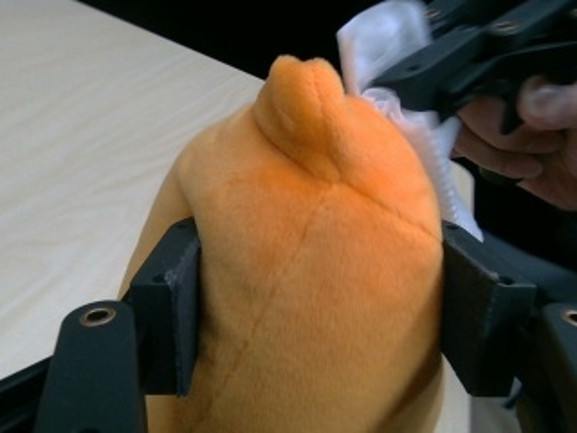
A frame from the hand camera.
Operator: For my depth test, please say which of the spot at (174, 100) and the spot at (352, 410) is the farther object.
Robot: the spot at (174, 100)
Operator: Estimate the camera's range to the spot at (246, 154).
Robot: 86mm
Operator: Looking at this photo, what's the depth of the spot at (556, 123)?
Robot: 159mm
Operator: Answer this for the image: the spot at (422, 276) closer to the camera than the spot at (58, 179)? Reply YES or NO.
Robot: YES
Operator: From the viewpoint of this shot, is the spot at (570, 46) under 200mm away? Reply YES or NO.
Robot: YES
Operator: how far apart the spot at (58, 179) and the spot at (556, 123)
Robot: 276mm
